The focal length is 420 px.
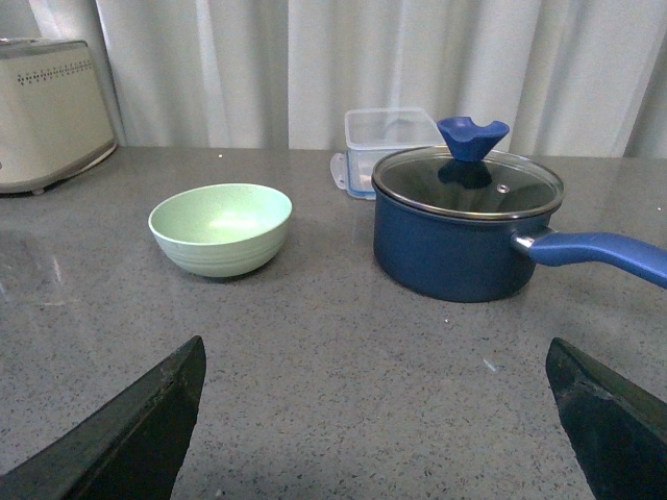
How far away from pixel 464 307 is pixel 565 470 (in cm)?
15.0

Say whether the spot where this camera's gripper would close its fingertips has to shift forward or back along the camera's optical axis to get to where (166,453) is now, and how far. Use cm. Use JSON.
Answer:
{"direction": "back", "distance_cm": 1.9}

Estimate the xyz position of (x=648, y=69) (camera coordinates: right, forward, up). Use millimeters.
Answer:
(498, 651, 294)

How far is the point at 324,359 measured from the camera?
1.012 feet

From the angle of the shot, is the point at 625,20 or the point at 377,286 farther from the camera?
the point at 625,20

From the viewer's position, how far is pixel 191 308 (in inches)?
14.24

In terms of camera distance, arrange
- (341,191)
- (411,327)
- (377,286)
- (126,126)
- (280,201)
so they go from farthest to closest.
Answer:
(126,126) > (341,191) > (280,201) > (377,286) > (411,327)

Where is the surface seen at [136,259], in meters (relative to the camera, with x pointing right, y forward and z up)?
(-0.206, 0.430, -0.005)

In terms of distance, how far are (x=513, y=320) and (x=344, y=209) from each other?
0.257m

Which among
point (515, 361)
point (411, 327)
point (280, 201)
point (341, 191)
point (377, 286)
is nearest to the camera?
point (515, 361)

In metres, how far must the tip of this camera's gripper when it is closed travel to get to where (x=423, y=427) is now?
0.186

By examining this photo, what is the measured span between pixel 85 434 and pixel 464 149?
1.145 feet

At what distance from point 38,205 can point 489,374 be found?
0.588m

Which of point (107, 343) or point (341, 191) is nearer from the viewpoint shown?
point (107, 343)

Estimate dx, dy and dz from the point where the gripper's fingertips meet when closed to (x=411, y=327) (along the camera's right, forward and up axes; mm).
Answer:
(55, 239, -37)

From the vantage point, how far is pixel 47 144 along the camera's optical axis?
57.6 centimetres

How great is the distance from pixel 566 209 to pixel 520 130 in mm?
255

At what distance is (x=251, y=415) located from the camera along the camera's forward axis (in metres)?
0.267

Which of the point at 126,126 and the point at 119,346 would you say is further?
the point at 126,126

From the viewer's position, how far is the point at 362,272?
0.409 meters

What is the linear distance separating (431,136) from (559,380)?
25.23 inches

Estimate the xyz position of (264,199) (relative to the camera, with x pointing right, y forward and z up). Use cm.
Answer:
(-7.5, 45.0, 6.0)

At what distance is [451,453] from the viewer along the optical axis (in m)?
0.243

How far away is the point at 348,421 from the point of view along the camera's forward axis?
0.263 m

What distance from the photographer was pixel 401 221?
1.163 feet

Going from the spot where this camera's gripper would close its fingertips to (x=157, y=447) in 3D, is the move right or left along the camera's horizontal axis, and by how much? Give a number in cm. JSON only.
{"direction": "left", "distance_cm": 4.1}

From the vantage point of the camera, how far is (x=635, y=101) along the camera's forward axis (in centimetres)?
67.9
